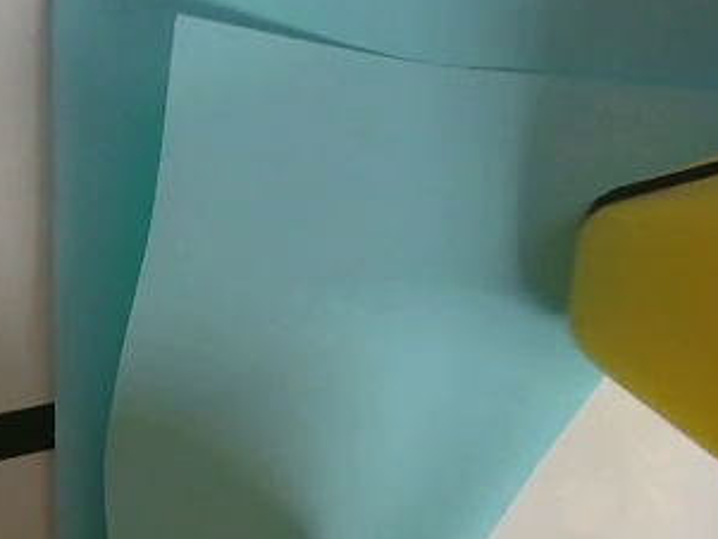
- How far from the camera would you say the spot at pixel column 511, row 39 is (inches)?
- Estimated at 4.2 inches.
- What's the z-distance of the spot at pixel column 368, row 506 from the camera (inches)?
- Depth: 3.9 inches.
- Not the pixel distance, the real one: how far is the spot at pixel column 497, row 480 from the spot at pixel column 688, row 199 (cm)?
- Estimated: 3.9 centimeters.
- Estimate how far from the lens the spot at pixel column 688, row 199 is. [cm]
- Estimated at 8.9 centimeters.
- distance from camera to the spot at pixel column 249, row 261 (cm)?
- It's about 9.0 centimeters away.
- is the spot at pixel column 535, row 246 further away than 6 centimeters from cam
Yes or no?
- yes
